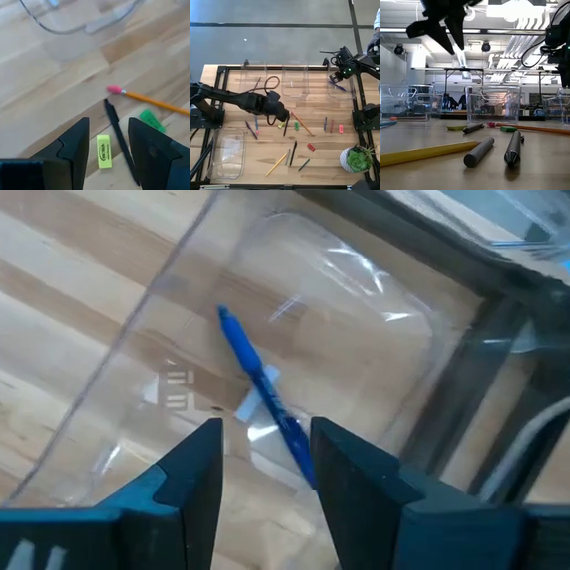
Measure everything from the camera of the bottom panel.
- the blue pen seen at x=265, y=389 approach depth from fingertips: 110 mm
